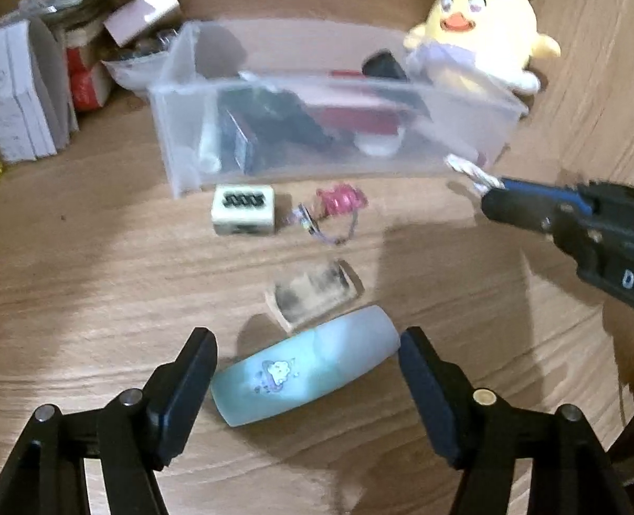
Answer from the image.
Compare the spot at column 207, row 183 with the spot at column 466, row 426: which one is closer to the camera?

the spot at column 466, row 426

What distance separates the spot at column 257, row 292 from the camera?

16.1 cm

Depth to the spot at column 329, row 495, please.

10.6 cm

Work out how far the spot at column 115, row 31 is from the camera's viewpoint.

20.6 cm

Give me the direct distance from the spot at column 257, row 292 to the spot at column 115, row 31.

28.8 cm

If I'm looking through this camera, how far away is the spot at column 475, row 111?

18.8 cm

